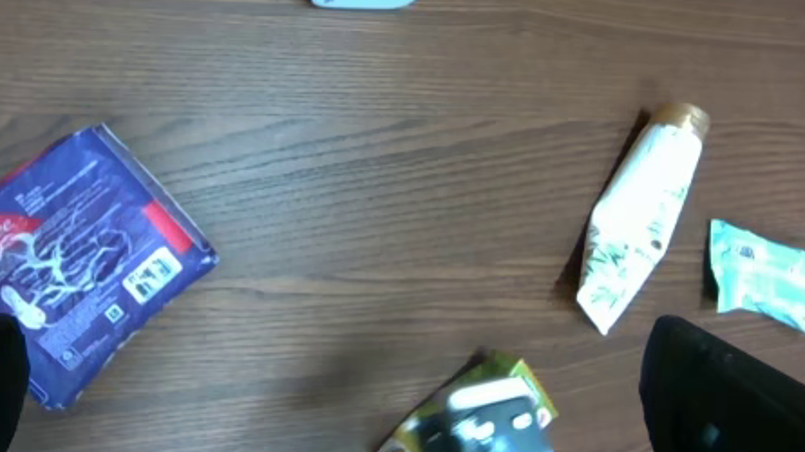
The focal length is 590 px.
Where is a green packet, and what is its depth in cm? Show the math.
Position in the image: (775, 281)
Endpoints: (761, 312), (780, 244)
Span in the image = sqrt((780 - 761)^2 + (312 - 244)^2) = 71 px
Real span ≈ 6.8 cm
Distance from the camera = focal length * real span / span in the image = 590 * 6.8 / 71 = 56.5 cm
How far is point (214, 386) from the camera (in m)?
0.41
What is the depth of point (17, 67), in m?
0.41
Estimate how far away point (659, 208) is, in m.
0.50
